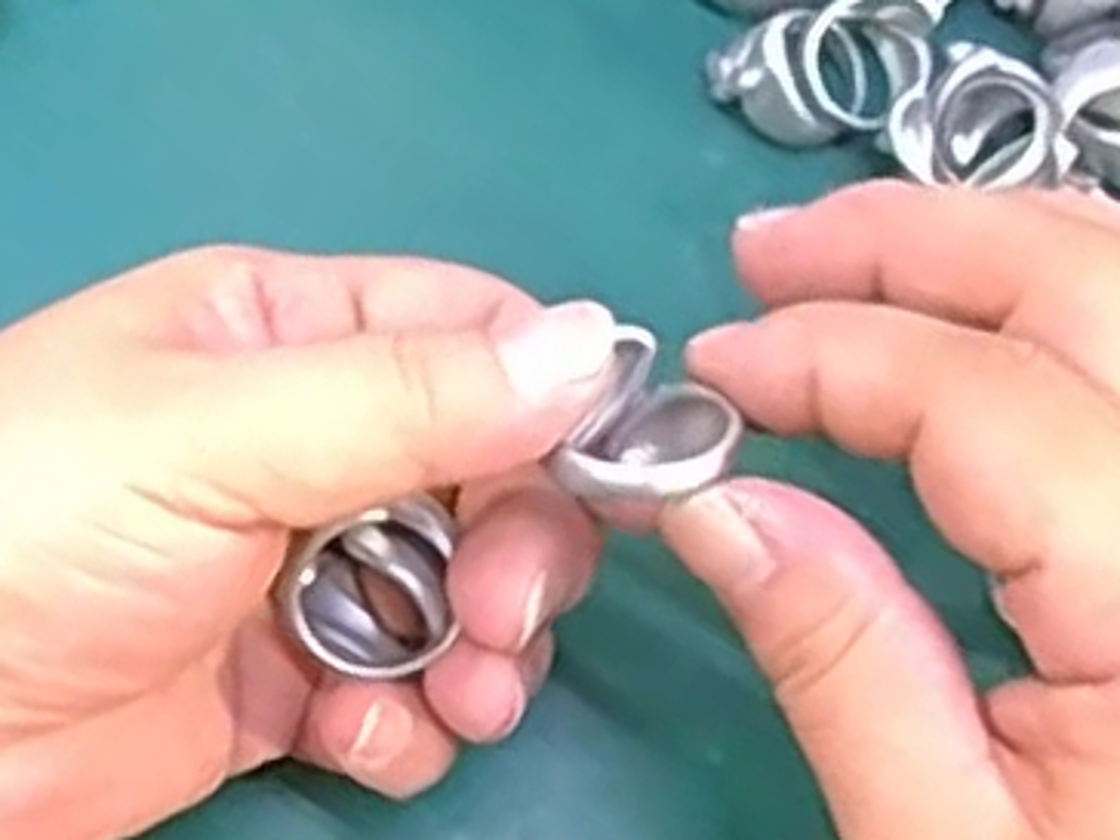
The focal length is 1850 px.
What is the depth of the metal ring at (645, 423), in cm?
23.3
